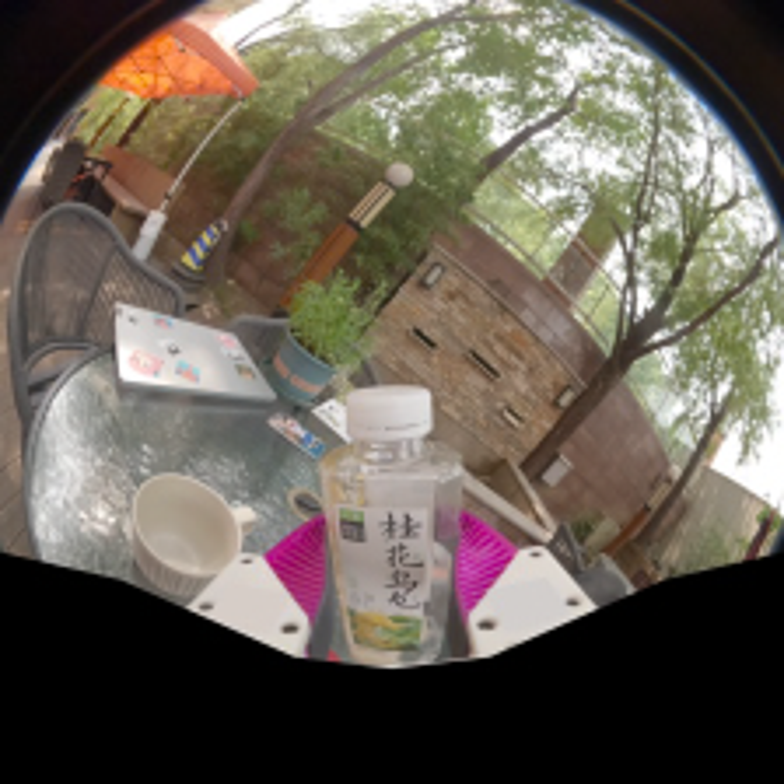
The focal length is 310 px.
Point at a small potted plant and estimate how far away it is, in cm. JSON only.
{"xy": [323, 337], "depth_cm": 57.8}
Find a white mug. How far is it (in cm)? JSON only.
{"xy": [187, 533], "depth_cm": 19.6}
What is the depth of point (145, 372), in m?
0.312
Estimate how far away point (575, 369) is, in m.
3.384
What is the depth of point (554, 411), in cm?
341.3
